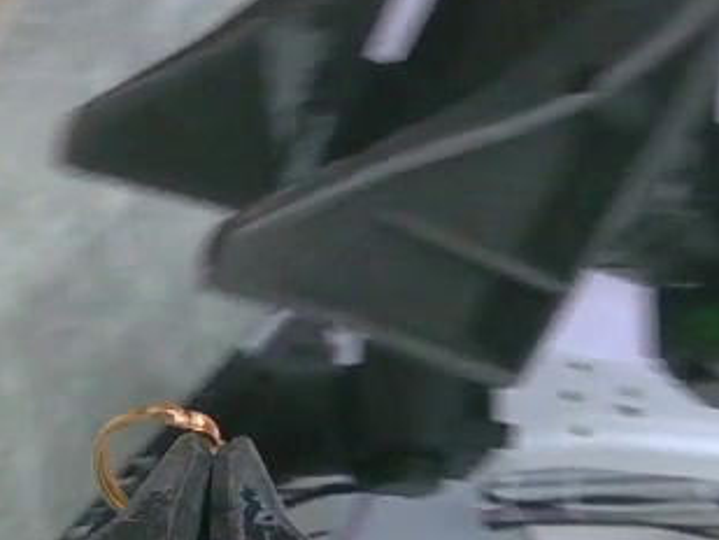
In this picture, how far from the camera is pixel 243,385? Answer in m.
0.565 m
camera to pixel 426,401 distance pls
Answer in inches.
19.6 in
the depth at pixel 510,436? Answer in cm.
49.8 cm
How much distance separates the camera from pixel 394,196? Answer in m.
0.192 m
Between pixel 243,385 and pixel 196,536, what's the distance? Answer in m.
0.470 m
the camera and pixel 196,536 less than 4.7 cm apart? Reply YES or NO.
NO
